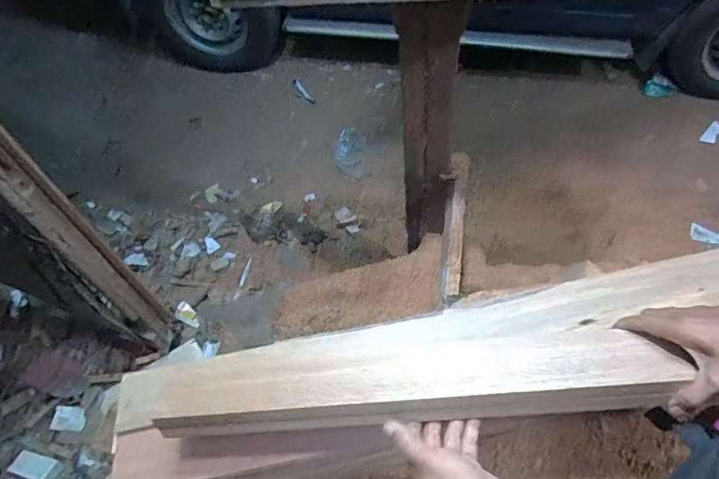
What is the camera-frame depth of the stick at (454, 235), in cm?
118.9
